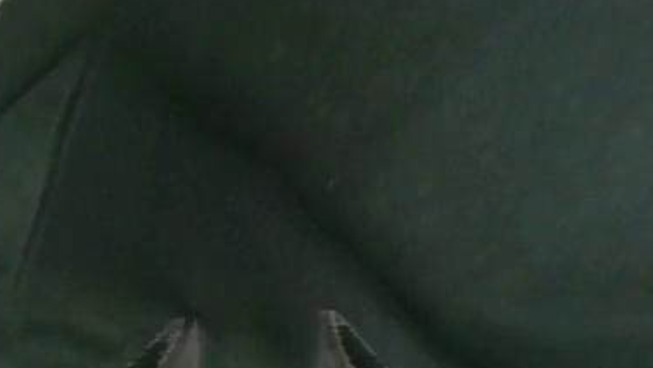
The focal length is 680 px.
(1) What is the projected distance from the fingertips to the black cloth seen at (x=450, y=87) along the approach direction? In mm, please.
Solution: 92 mm.
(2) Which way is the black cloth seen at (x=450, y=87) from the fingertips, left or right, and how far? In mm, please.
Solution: 61 mm right.
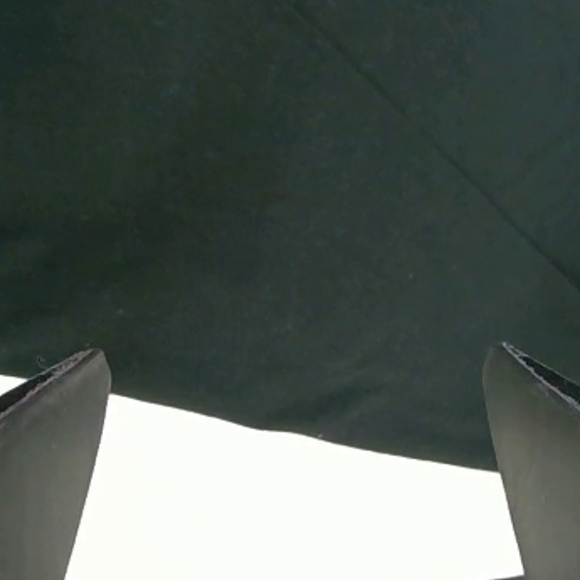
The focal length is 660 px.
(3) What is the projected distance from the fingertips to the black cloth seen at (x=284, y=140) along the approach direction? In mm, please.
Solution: 127 mm.
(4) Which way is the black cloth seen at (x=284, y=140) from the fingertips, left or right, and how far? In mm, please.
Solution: 4 mm left.
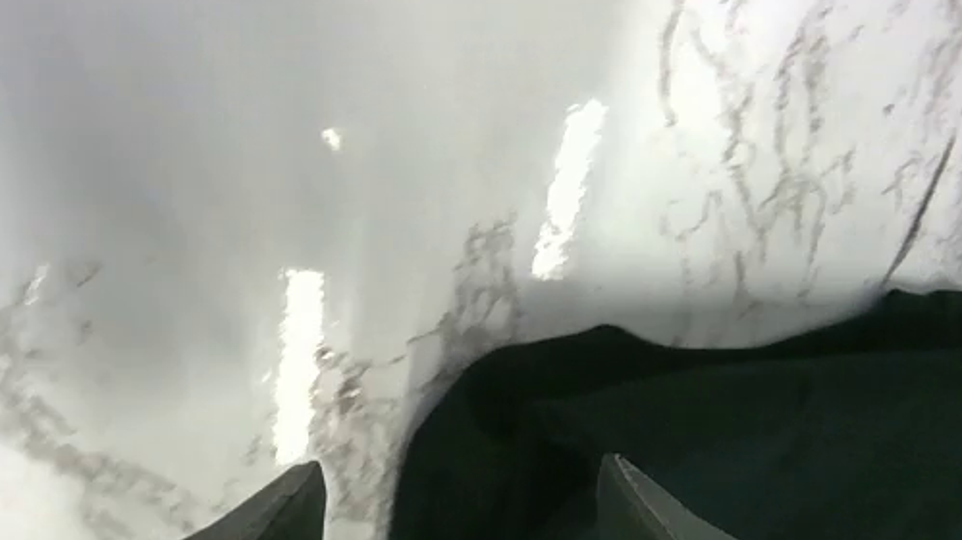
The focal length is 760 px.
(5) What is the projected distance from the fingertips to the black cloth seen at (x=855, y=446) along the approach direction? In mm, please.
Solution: 54 mm.
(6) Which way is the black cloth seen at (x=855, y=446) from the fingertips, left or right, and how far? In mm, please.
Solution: 126 mm right.
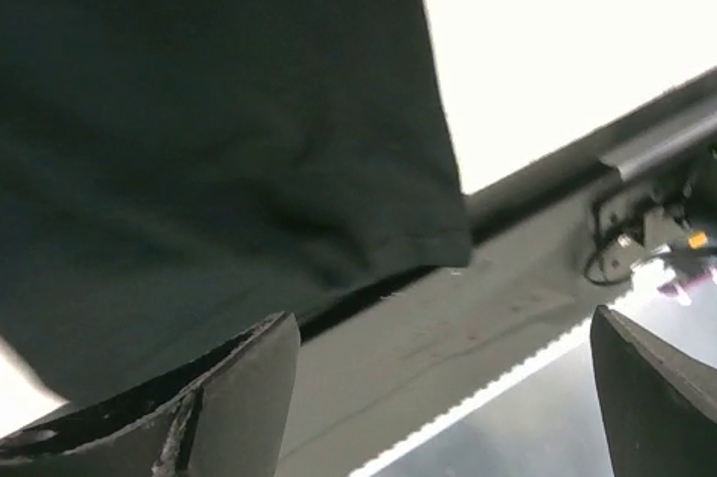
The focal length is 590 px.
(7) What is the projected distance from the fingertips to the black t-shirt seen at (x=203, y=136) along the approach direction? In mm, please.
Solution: 113 mm.
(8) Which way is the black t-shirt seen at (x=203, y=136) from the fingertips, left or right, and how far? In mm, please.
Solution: 100 mm left.
